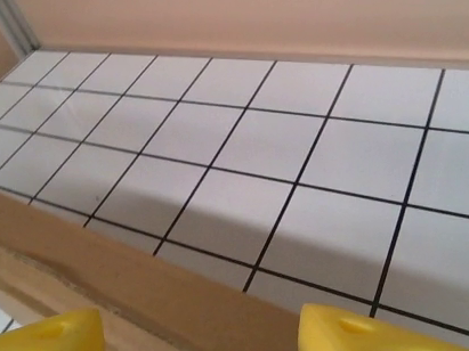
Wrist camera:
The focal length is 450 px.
The cardboard at (209,348): nearer than 3.8 cm to the end effector's fingertips? True or false? False
